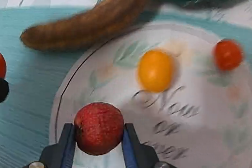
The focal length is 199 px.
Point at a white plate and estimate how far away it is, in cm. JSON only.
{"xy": [243, 146], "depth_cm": 12.9}
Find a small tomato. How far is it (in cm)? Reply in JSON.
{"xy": [227, 55], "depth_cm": 14.2}
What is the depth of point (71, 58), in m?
0.21
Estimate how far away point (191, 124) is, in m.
0.15
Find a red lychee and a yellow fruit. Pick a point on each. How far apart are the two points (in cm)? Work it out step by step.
Red lychee: pixel (99, 128), depth ≈ 10.6 cm
Yellow fruit: pixel (154, 70), depth ≈ 15.0 cm
Offset across the image ≈ 5.5 cm
Depth offset = 15.0 - 10.6 = 4.4 cm
Straight-line distance = √(offset across the image² + depth offset²) = √(5.5² + 4.4²) = 7.0 cm
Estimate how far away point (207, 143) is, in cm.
14.1
